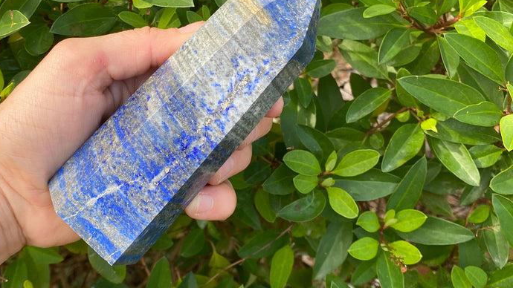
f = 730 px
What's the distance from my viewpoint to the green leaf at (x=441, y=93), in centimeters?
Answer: 36.5
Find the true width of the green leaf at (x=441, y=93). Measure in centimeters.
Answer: 1.8
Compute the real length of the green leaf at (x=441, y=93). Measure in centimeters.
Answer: 4.4
